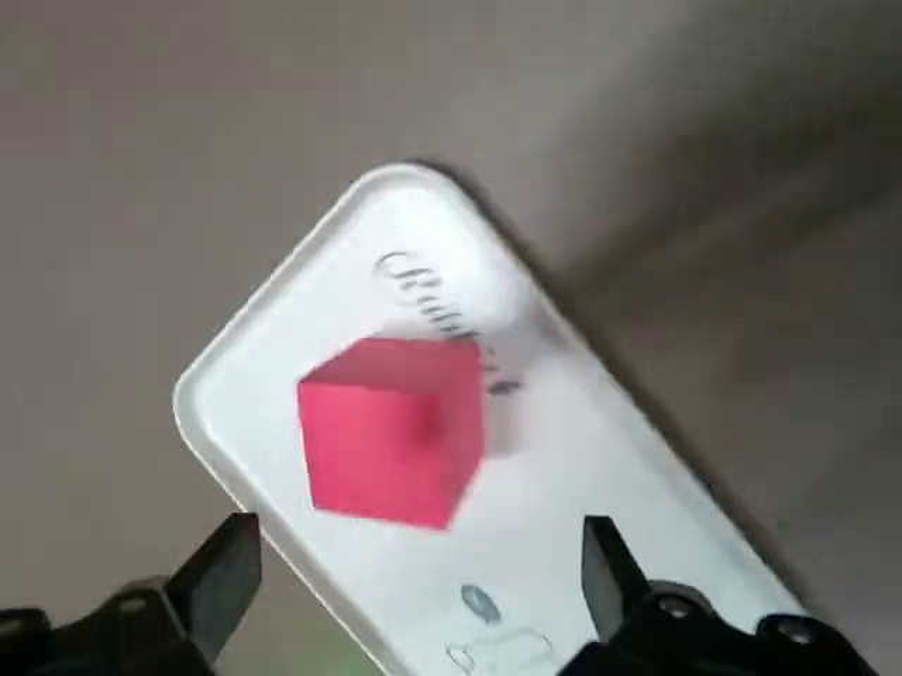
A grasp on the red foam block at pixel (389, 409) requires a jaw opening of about 0.078 m.
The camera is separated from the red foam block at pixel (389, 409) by 0.204 m.
